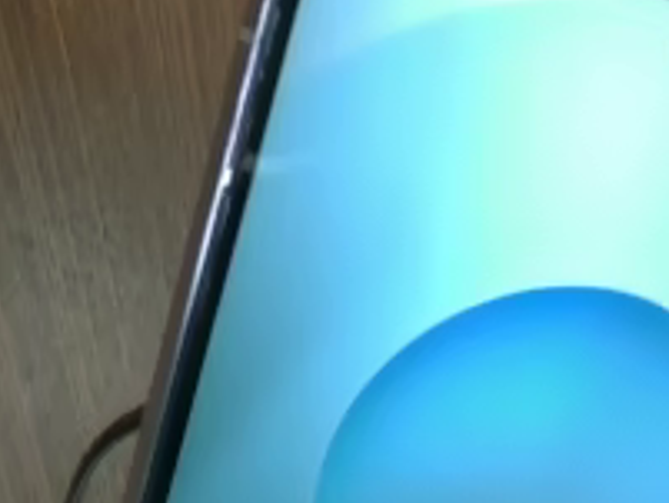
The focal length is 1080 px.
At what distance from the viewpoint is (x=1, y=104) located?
0.859 feet

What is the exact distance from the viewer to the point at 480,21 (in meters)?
0.085

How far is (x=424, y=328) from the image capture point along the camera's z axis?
0.092 metres

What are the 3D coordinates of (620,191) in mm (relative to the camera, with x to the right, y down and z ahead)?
(23, -5, 94)

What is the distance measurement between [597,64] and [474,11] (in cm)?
1.2

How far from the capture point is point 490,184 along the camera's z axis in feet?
0.294

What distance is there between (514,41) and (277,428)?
0.036 meters

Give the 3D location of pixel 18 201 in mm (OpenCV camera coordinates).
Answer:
(-85, -13, 280)

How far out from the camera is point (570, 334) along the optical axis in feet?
0.318

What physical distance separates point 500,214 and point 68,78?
19.3 cm

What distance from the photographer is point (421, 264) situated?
0.294ft

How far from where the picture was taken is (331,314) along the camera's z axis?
0.289 ft

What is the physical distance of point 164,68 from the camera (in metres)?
0.268

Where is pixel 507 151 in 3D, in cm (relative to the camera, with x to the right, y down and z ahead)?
(1.3, -0.8, 8.9)

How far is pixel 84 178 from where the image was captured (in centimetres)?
28.1
